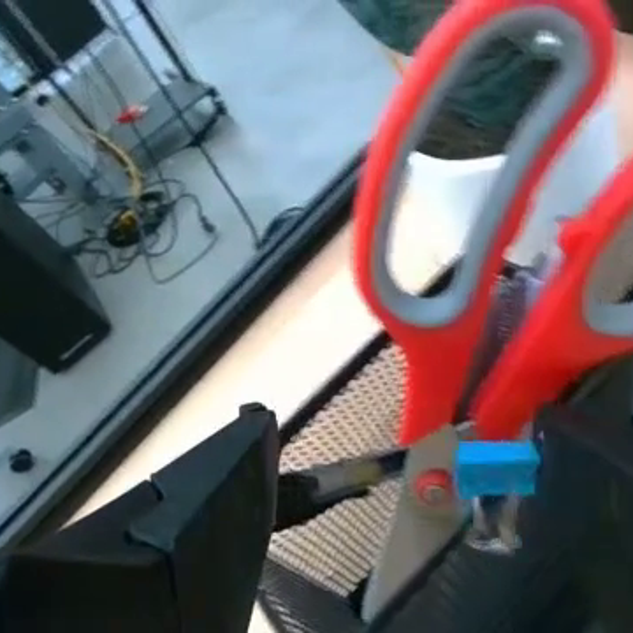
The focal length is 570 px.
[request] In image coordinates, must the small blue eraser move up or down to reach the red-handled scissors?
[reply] up
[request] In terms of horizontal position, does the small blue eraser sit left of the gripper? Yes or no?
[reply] no
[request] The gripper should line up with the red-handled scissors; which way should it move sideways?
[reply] right
